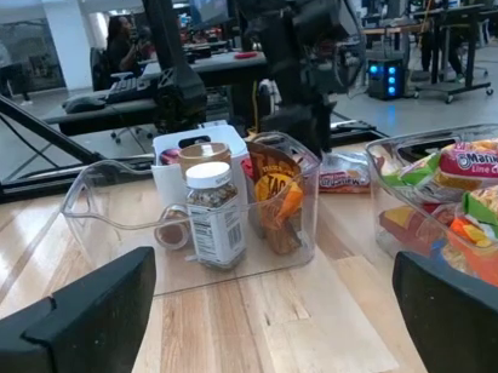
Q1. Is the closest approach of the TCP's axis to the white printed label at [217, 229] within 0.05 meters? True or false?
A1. false

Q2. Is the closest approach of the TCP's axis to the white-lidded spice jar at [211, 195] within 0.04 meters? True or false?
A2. false

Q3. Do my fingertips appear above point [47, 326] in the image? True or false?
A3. True.

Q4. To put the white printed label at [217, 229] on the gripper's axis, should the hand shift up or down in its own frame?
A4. Down.

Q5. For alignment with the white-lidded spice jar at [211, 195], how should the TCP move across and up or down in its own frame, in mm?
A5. 40 millimeters left / 77 millimeters down.

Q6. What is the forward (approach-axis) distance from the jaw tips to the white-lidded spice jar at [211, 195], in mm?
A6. About 269 millimeters.

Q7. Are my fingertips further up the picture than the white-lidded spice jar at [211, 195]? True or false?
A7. False.

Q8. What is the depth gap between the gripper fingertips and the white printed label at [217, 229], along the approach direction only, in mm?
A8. Approximately 258 millimeters.

